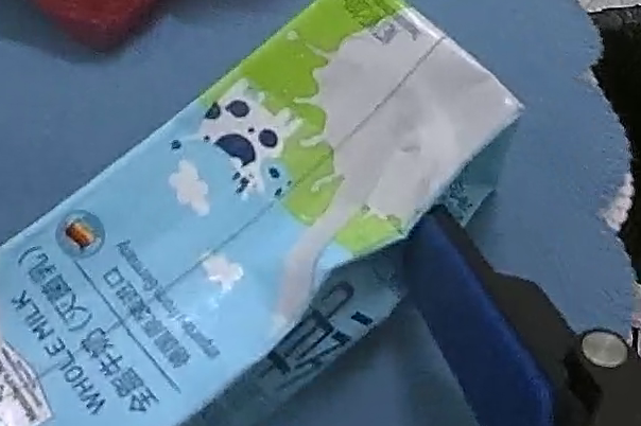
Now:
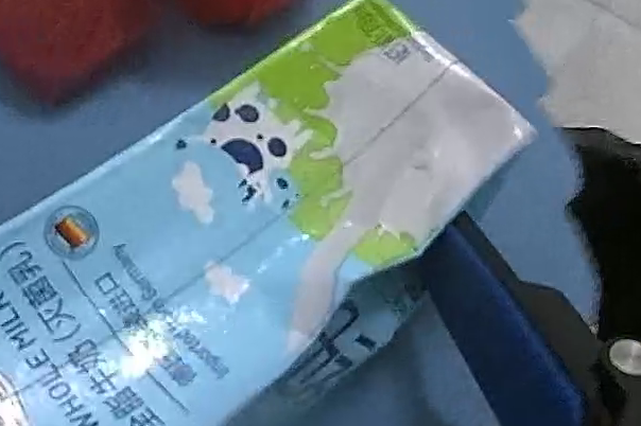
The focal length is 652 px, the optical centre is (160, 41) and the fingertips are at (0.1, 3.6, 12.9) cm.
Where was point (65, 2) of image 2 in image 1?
out of view
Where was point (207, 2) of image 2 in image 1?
out of view
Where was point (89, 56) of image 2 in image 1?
[132, 2]
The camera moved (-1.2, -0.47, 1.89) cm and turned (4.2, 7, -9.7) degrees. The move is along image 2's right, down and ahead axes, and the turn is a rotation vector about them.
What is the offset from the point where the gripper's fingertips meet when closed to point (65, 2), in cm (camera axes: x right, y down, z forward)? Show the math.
Match in image 1: out of view, so can't triangulate
Estimated depth ≈ 17.1 cm
Right of the camera = (x − centre x) × depth ÷ focal length = (65 − 160) × 17.1 ÷ 652 = -2.5 cm
Down from the camera = (y − centre y) × depth ÷ focal length = (2 − 41) × 17.1 ÷ 652 = -1.0 cm
From the fingertips = (right, down, depth) − fingertips = (-2.5, -1.0, 17.1) − (0.1, 3.6, 12.9) = (-2.6, -4.6, 4.2) cm
Between the fingers? no
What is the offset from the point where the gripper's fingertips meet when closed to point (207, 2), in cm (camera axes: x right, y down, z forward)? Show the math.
Match in image 1: out of view, so can't triangulate
Estimated depth ≈ 17.2 cm
Right of the camera = (x − centre x) × depth ÷ focal length = (207 − 160) × 17.2 ÷ 652 = 1.2 cm
Down from the camera = (y − centre y) × depth ÷ focal length = (2 − 41) × 17.2 ÷ 652 = -1.0 cm
From the fingertips = (right, down, depth) − fingertips = (1.2, -1.0, 17.2) − (0.1, 3.6, 12.9) = (1.1, -4.6, 4.3) cm
Between the fingers? no
